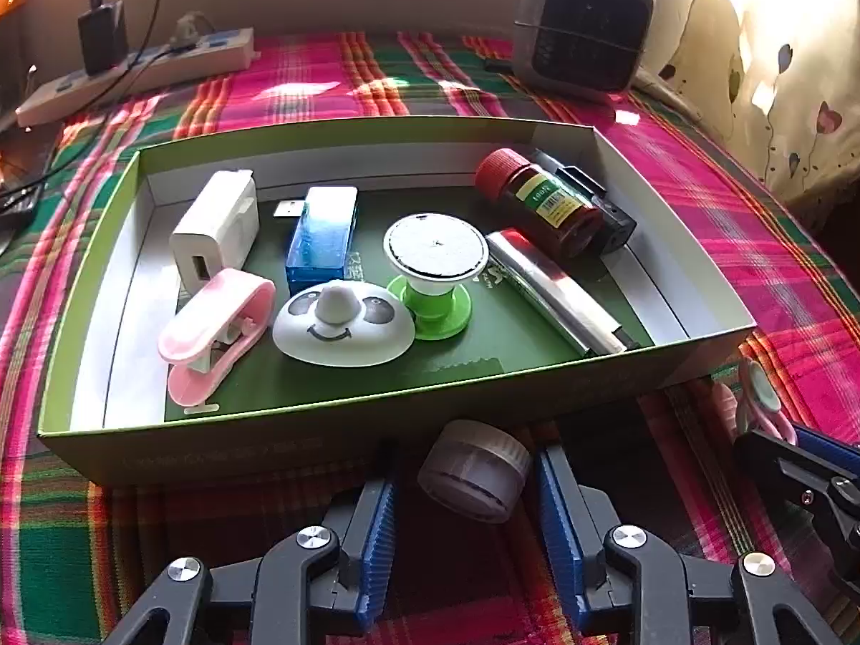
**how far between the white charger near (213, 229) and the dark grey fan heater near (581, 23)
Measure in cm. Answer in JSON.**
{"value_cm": 34.0}

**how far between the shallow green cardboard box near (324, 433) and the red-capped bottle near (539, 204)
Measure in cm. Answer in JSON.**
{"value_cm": 12.8}

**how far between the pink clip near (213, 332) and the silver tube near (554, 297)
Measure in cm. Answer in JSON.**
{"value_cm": 12.1}

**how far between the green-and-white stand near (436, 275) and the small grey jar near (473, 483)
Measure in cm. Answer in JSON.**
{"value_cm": 6.2}

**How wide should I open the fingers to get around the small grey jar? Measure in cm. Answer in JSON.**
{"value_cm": 2.6}

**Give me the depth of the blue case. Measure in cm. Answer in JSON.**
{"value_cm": 15.7}

